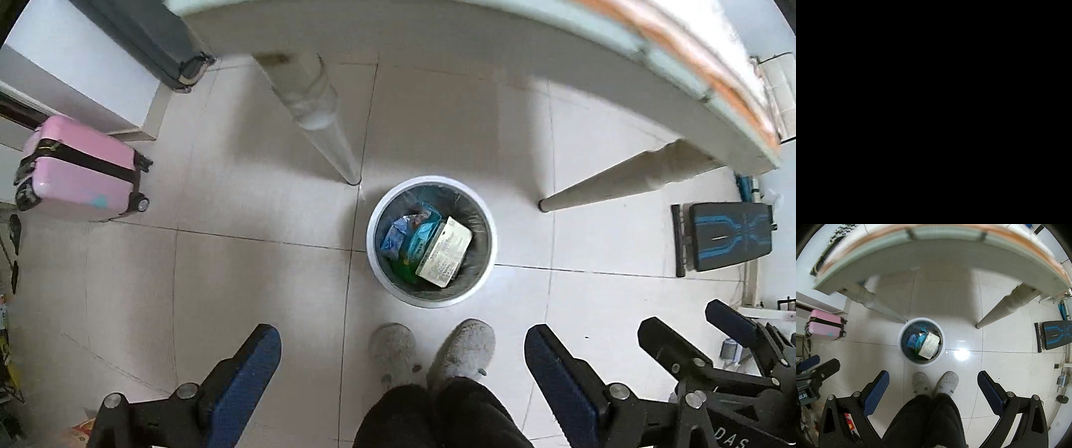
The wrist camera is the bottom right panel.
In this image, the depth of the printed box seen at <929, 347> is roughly 577 mm.
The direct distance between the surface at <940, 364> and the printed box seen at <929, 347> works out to 232 mm.
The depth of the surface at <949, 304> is 779 mm.
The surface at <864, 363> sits 819 mm from the camera.
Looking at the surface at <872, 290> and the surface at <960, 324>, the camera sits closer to the surface at <960, 324>.
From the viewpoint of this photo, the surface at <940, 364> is 755 mm away.
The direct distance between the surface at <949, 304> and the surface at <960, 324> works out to 171 mm.
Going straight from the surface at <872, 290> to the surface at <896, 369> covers 850 mm.
